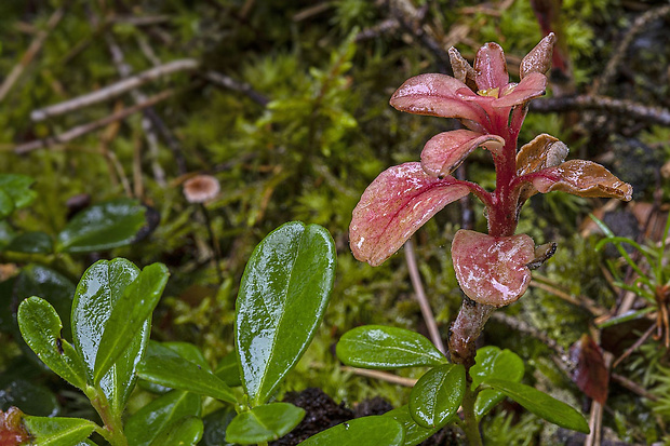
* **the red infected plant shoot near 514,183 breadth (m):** 0.039
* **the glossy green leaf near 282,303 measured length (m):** 0.024
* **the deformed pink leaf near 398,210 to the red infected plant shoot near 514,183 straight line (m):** 0.016
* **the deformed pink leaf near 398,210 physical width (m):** 0.008
